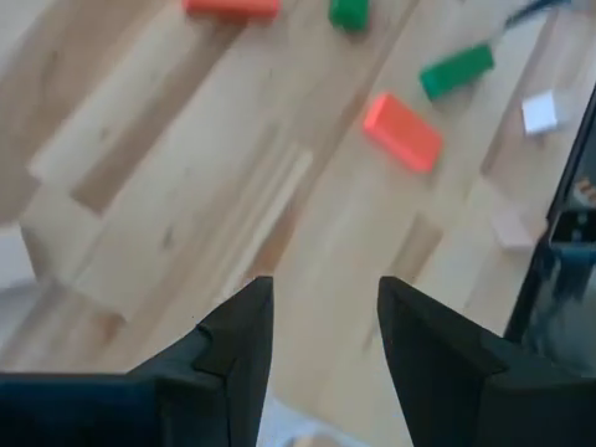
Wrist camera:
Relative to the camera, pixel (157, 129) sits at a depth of 24.1 cm.
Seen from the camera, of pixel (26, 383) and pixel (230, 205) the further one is pixel (230, 205).
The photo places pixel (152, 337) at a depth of 22.9 cm.
